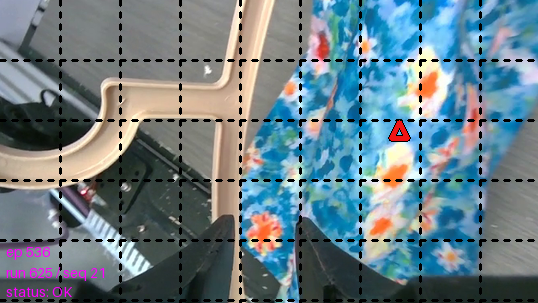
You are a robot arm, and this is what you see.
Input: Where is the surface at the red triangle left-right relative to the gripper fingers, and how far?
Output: 7.9 cm right
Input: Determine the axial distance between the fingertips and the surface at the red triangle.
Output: 7.1 cm
